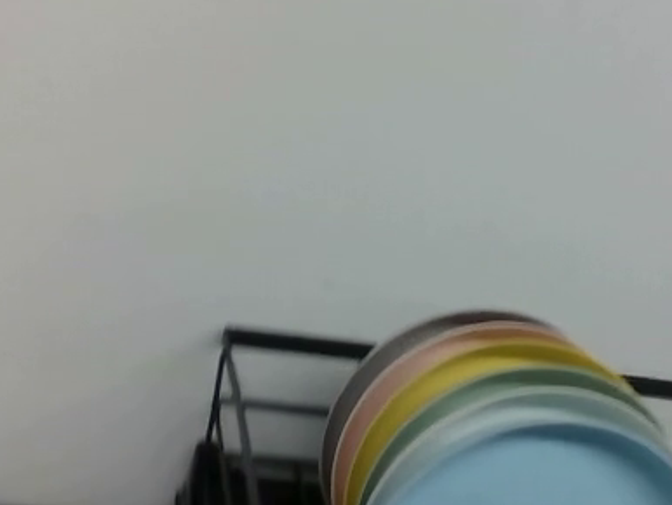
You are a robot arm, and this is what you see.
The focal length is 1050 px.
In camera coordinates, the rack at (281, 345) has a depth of 0.721m.
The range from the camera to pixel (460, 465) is 0.549m.
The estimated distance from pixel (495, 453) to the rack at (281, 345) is 0.213m.
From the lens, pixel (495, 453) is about 0.552m away.
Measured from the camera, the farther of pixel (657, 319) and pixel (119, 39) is pixel (657, 319).
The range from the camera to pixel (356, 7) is 0.642m.
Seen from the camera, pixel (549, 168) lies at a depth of 0.688m.
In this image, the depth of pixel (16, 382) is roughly 0.715m.
